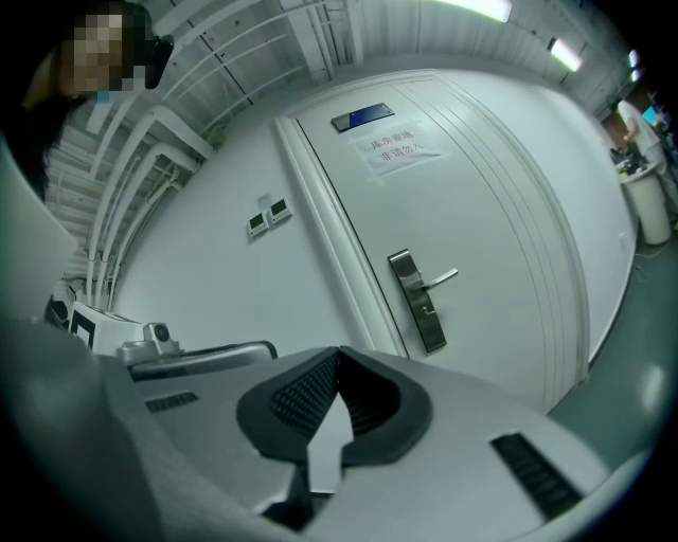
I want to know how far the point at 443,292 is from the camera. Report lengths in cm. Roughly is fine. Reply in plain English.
In camera coordinates, the point at 443,292 has a depth of 45cm.

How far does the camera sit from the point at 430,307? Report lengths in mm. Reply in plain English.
From the lens, the point at 430,307 is about 446mm away.

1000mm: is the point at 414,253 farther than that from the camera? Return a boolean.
false

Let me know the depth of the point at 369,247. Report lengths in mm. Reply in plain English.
The point at 369,247 has a depth from the camera of 514mm.

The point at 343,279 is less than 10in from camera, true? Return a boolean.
false

